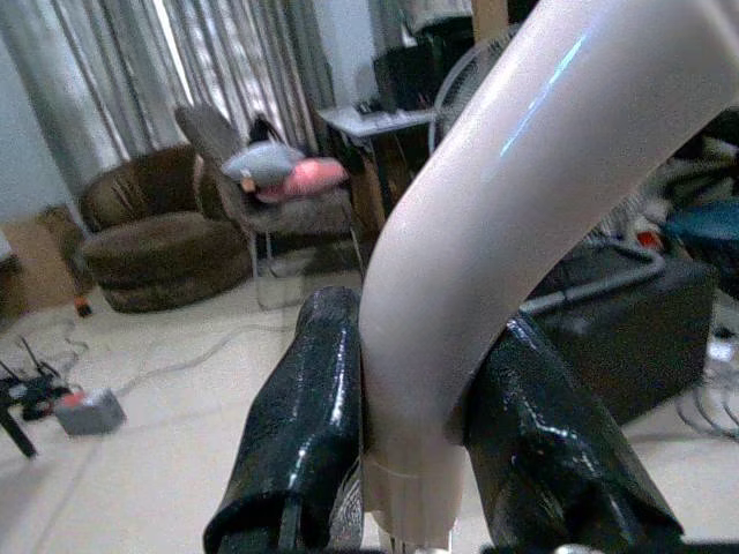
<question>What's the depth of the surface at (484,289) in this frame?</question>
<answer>6.2 cm</answer>
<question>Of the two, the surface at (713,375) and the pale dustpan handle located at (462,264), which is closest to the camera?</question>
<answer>The pale dustpan handle located at (462,264)</answer>
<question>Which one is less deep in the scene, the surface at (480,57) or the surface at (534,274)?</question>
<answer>The surface at (534,274)</answer>
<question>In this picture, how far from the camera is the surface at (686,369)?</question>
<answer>96.9 cm</answer>
